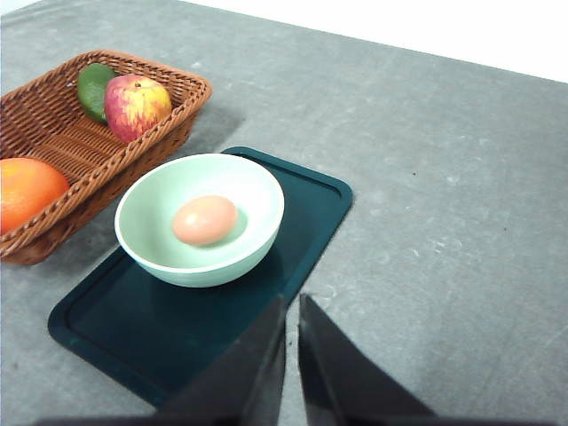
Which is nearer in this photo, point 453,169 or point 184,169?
point 184,169

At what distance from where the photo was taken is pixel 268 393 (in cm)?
8.4

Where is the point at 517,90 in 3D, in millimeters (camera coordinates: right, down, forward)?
(316, -170, 563)

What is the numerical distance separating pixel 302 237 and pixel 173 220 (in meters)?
0.119

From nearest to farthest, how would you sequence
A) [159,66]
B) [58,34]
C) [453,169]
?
[453,169] → [159,66] → [58,34]

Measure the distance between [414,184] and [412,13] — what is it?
0.332 metres

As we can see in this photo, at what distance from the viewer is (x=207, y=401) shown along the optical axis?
7.1cm

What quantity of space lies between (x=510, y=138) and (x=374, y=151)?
0.557ft

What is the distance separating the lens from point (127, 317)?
32.4 cm

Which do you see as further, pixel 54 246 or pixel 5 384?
pixel 54 246

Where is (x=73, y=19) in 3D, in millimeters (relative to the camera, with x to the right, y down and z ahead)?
(-395, -348, 728)

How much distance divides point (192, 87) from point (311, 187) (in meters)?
0.184

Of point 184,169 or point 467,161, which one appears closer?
point 184,169

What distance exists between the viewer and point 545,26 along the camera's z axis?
0.544m

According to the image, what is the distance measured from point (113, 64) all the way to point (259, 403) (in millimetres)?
526

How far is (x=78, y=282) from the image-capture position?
1.149 ft

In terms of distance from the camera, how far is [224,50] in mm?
647

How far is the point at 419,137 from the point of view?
1.612 feet

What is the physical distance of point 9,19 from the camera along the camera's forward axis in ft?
2.409

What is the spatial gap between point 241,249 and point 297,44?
43.4 cm

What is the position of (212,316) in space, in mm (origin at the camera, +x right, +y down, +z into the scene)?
(-64, 84, 325)

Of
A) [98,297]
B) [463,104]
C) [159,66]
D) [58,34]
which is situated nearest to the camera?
[98,297]

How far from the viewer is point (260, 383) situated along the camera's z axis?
7.7 centimetres
